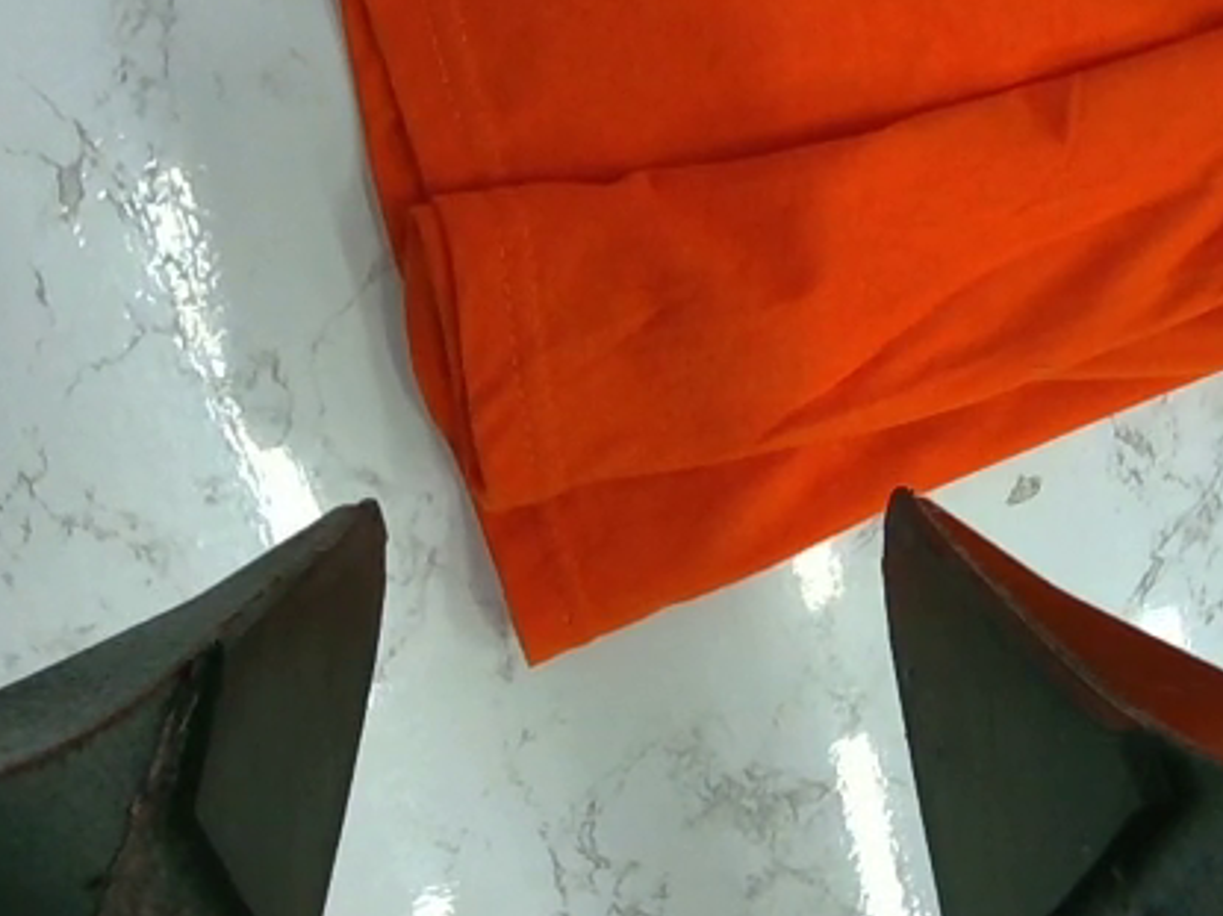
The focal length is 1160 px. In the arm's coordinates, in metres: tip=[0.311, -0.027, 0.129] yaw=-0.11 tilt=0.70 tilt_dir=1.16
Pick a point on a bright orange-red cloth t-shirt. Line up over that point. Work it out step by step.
Bright orange-red cloth t-shirt: at (897, 69)
Going straight down, the gripper lands at: (520, 372)
Offset right in the image ≈ 0.090 m
Offset up in the image ≈ 0.063 m
Image right, in the arm's axes = (cos(yaw), sin(yaw)) = (cos(-0.11), sin(-0.11)) = (0.994, -0.110)
Image up, in the arm's axes = (-sin(yaw), cos(yaw)) = (0.110, 0.994)
Move = offset right * image right + offset up * image up = 0.090 * (0.994, -0.110) + 0.063 * (0.110, 0.994) = (0.096, 0.053) m
Target = tip + move = (0.311, -0.027) + (0.096, 0.053) = (0.407, 0.026) m
Length of the move = sqrt(0.096^2 + 0.053^2) = 0.110 m
Lined up before the move (within 0.02 m)? 0.110 >= 0.02, so no
